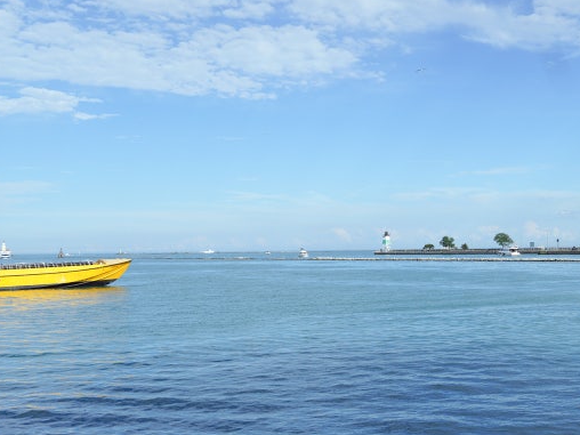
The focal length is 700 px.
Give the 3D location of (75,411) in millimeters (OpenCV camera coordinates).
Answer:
(-4383, 4026, 14753)

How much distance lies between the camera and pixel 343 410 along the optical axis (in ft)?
46.6

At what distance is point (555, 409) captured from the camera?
13.9m

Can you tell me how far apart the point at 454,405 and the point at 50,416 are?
8252 millimetres

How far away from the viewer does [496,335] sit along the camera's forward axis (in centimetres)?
2701

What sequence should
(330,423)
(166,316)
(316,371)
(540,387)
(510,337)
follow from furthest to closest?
(166,316) → (510,337) → (316,371) → (540,387) → (330,423)

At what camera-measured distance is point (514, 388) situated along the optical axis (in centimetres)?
1612

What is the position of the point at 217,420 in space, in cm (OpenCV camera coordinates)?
(-138, 395, 1358)

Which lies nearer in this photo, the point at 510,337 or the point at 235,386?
the point at 235,386

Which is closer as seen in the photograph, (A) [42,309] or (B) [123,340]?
(B) [123,340]

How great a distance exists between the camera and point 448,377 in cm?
1785

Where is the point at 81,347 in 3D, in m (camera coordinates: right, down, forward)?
(-7.36, 4.67, 25.56)

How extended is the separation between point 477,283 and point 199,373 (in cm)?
5479

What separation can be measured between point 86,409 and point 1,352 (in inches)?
432

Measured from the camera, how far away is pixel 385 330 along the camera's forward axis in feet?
96.8

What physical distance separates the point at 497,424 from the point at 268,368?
869 centimetres

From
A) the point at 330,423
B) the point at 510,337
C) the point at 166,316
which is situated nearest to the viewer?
the point at 330,423

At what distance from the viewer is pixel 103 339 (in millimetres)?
27925

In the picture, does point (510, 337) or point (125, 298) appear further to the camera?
point (125, 298)

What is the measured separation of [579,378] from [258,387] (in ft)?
27.0

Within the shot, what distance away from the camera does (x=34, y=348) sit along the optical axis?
1003 inches

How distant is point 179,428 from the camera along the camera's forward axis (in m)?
13.1

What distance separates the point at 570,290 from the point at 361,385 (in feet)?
150
